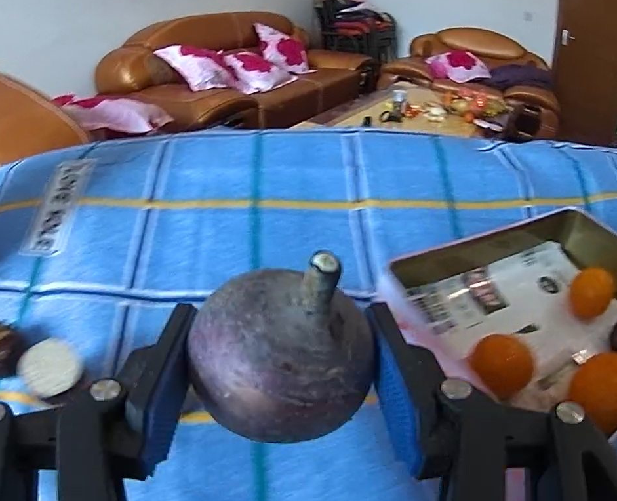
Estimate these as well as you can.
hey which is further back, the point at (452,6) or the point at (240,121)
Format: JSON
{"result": "point at (452,6)"}
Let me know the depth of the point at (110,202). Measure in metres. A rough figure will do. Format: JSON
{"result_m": 0.3}
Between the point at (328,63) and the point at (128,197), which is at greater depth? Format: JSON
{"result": "point at (328,63)"}
